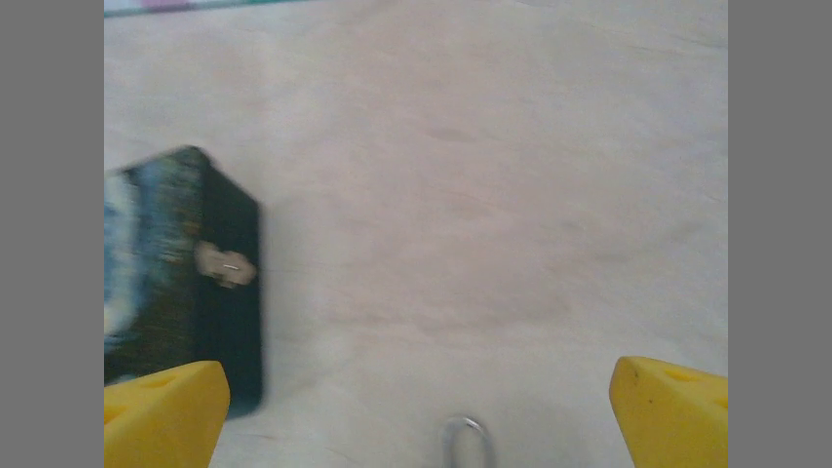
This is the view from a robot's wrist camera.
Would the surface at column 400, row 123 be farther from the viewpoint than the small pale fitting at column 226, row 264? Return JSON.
{"value": true}
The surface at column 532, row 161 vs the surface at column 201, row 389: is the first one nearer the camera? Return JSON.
{"value": false}
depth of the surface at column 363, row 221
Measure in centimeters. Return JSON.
{"value_cm": 28.9}
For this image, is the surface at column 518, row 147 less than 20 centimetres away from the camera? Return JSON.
{"value": false}
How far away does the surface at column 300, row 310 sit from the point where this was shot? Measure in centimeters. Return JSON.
{"value_cm": 27.1}
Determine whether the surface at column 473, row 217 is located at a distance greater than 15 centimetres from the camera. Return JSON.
{"value": true}
